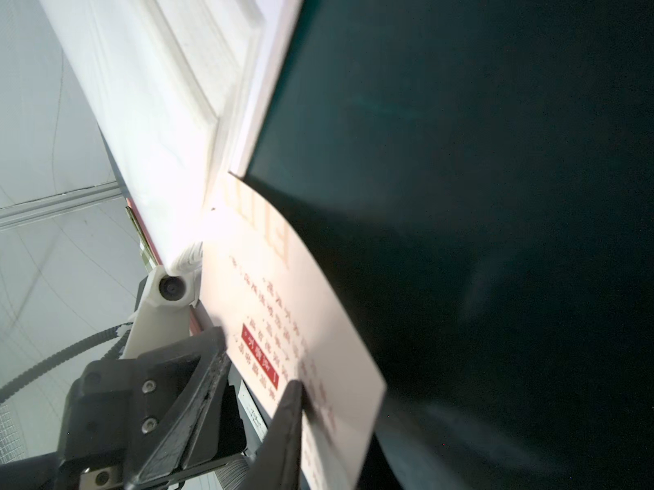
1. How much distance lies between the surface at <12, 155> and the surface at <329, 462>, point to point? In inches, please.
~32.3 inches
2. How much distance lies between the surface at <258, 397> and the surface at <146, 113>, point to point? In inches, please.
~5.4 inches
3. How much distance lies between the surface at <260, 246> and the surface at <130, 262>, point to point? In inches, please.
~30.0 inches
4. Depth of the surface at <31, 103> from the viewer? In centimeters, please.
~47.2 centimeters
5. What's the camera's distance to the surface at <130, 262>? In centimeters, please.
~68.8 centimeters
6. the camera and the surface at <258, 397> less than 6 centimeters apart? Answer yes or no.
No
